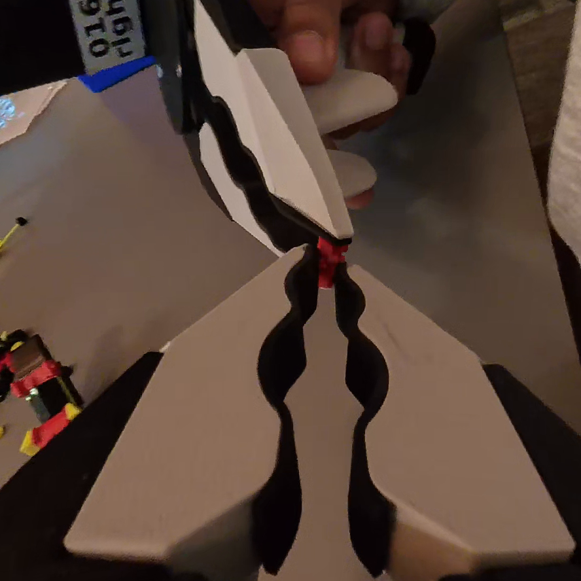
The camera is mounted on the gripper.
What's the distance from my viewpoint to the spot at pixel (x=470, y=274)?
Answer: 205 millimetres from the camera.
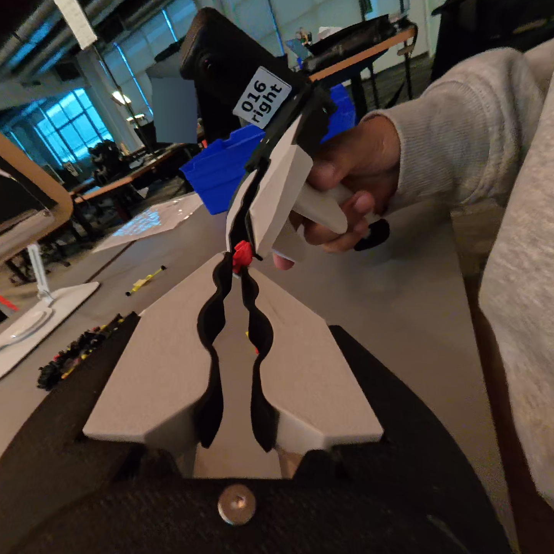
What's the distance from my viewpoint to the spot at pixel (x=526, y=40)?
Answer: 1766 millimetres from the camera.
